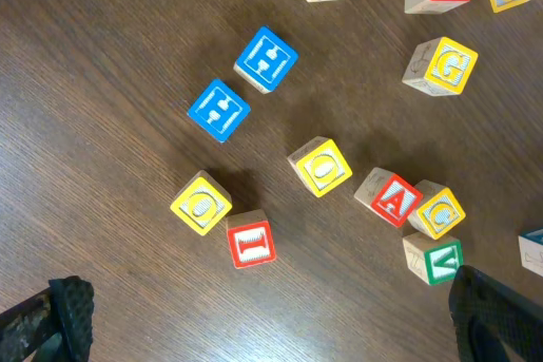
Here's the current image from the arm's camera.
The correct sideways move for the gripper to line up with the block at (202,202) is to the left.
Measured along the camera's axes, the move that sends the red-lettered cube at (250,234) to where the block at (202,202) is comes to 0.031 m left, 0.023 m up and 0.007 m back.
